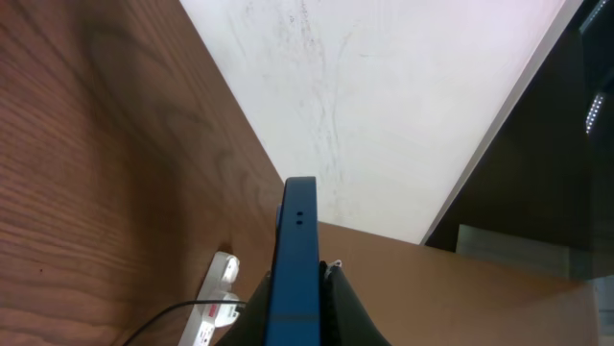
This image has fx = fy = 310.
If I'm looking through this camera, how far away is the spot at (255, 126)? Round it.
55 cm.
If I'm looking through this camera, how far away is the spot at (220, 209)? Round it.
51 cm.
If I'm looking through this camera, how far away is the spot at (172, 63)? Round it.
35 cm.
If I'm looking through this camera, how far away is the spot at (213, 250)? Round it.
52 cm.
